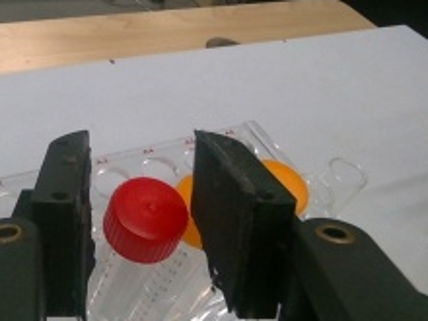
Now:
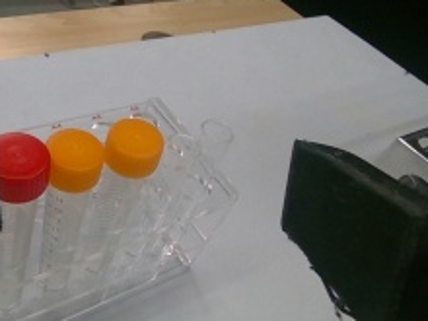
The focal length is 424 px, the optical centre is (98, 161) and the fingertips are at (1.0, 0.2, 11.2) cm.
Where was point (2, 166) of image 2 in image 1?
[129, 215]
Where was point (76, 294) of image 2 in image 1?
out of view
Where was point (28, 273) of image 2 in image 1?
out of view
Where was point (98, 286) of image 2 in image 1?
out of view
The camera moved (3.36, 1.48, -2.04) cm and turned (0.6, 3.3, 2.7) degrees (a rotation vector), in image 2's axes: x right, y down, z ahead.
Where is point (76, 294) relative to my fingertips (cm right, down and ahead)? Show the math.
In image 1: out of view, so can't triangulate
Depth ≈ 21.9 cm
Right of the camera = (x - centre x) * depth / focal length = (76 - 98) * 21.9 / 424 = -1.1 cm
Down from the camera = (y - centre y) * depth / focal length = (294 - 161) * 21.9 / 424 = 6.9 cm
From the fingertips = (right, down, depth) - fingertips = (-1.1, 6.9, 21.9) - (1.0, 0.2, 11.2) = (-2.1, 6.7, 10.7) cm
Between the fingers? no
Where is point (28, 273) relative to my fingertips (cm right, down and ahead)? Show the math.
In image 1: out of view, so can't triangulate
Depth ≈ 16.9 cm
Right of the camera = (x - centre x) * depth / focal length = (28 - 98) * 16.9 / 424 = -2.8 cm
Down from the camera = (y - centre y) * depth / focal length = (273 - 161) * 16.9 / 424 = 4.5 cm
From the fingertips = (right, down, depth) - fingertips = (-2.8, 4.5, 16.9) - (1.0, 0.2, 11.2) = (-3.8, 4.3, 5.7) cm
Between the fingers? no
